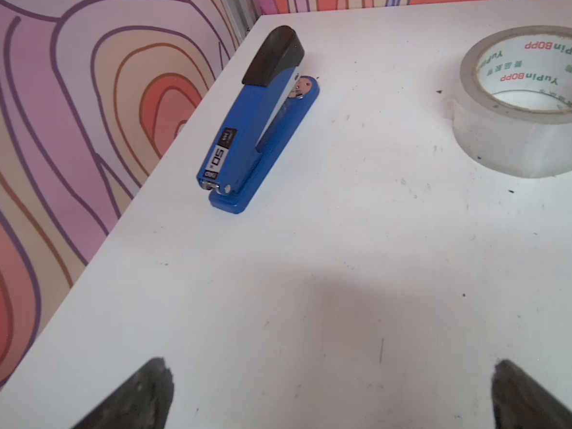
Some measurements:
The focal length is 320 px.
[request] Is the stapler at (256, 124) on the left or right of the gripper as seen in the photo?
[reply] The answer is left.
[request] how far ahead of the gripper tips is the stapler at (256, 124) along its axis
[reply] About 0.187 m.
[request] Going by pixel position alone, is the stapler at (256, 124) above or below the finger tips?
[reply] In the camera image, the stapler at (256, 124) is above the finger tips.
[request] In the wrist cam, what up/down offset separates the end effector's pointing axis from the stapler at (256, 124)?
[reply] A correction of 0.019 m up.
